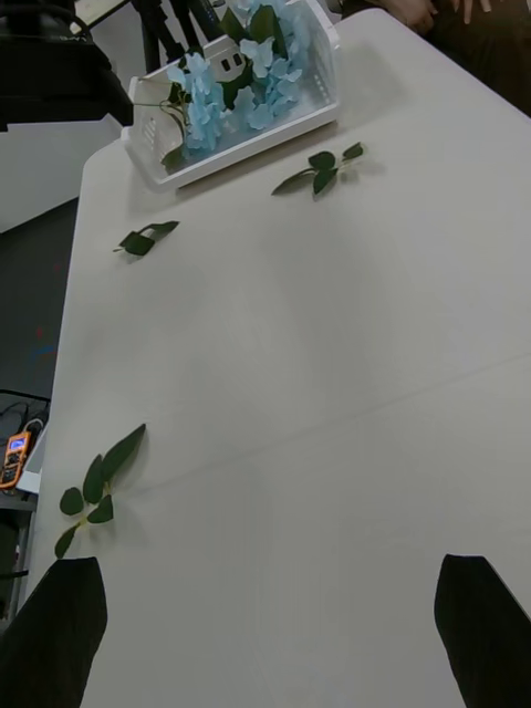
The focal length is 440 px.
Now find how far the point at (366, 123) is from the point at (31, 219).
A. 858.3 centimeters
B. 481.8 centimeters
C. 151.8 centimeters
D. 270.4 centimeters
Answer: D
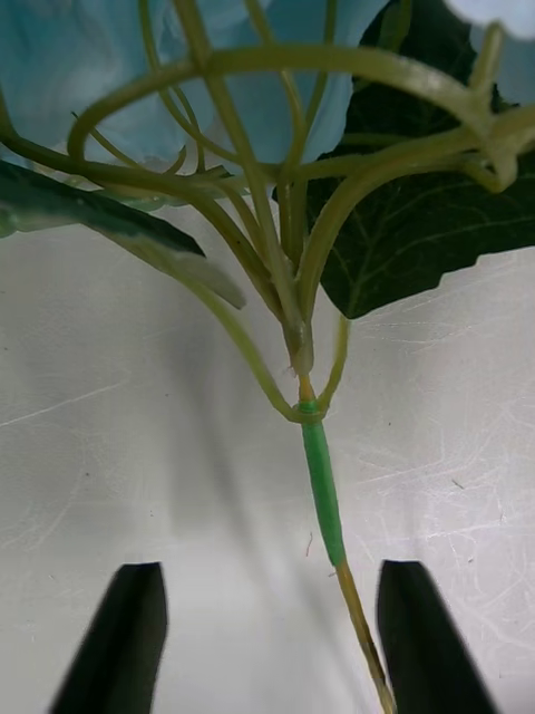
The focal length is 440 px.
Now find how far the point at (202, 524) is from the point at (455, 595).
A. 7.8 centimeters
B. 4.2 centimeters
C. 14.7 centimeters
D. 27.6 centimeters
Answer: A
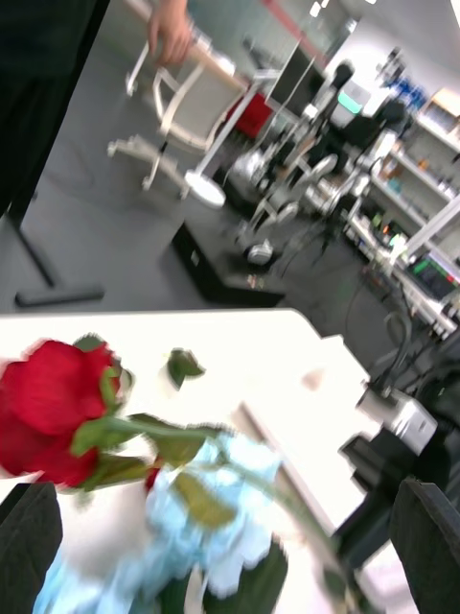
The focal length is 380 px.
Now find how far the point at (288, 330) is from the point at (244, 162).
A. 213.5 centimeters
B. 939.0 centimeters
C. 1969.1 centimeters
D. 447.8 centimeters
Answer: D
